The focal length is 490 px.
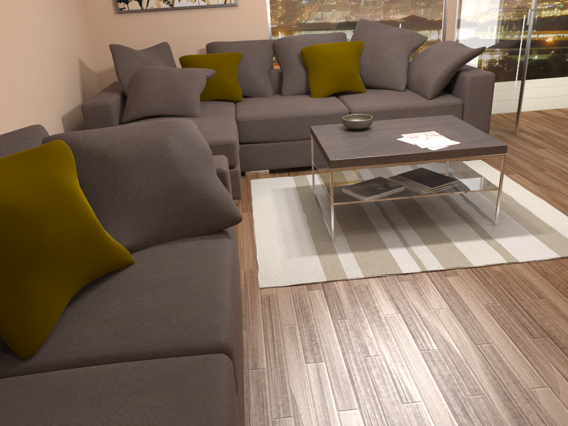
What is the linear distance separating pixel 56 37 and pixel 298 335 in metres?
3.48

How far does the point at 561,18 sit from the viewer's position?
28.6ft

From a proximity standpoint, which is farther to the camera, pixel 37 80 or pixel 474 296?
pixel 37 80

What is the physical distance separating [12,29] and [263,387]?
3029mm

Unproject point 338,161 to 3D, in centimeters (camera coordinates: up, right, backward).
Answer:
(31, 33, -298)

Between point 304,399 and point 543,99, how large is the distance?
6.12 metres

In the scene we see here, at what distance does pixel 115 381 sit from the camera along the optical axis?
4.39ft

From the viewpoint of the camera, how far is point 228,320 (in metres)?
1.60

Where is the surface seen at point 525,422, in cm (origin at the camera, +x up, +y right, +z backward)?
(-78, 89, -182)

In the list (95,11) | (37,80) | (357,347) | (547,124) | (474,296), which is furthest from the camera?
(547,124)

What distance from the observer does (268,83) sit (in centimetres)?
494

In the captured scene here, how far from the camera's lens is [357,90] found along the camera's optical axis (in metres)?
4.75

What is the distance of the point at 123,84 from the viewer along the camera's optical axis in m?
4.38

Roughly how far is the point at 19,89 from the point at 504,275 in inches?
133

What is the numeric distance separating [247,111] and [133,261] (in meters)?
2.72

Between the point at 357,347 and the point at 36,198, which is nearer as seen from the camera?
the point at 36,198

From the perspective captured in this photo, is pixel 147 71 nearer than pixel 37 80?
No

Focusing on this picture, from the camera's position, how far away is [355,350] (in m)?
2.23

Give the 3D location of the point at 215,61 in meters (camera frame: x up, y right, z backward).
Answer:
(1.47, -0.67, -4.78)

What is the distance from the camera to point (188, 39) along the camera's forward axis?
5282mm

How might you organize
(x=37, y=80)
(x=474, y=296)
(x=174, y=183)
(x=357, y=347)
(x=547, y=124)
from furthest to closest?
(x=547, y=124), (x=37, y=80), (x=474, y=296), (x=357, y=347), (x=174, y=183)

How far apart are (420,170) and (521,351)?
1.63 metres

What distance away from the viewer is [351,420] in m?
1.87
